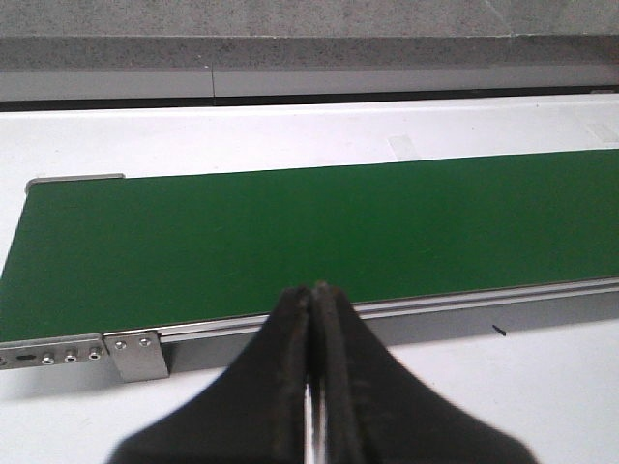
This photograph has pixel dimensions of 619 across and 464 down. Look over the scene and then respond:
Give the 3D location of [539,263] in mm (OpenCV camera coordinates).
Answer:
(182, 42, 380)

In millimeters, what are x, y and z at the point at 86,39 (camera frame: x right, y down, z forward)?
(-244, -187, 521)

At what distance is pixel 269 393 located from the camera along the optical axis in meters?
0.07

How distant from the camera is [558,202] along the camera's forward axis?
1.411 ft

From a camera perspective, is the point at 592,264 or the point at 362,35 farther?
the point at 362,35

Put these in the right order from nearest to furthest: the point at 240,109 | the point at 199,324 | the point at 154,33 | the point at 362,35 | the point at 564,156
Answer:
the point at 199,324 → the point at 564,156 → the point at 154,33 → the point at 362,35 → the point at 240,109

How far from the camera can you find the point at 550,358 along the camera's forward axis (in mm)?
401

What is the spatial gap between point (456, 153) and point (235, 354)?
36.1cm

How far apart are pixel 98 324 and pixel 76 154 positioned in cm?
28.0

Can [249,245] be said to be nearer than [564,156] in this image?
Yes

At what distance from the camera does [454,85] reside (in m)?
0.65

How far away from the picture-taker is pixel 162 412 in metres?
0.35

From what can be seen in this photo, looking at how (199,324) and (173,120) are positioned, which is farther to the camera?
(173,120)

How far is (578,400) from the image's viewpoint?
37.7 centimetres

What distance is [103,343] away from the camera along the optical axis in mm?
314

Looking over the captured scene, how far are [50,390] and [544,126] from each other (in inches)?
24.50

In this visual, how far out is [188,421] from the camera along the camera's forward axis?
64mm

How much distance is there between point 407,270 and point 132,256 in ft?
0.69

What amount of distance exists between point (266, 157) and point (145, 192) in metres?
0.18

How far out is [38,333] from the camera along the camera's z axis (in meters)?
0.31

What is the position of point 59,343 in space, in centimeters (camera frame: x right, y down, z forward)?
(-16.0, 8.5, 30.6)

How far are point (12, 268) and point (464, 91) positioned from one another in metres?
0.57

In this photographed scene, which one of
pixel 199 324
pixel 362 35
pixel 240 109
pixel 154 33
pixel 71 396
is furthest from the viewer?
pixel 240 109
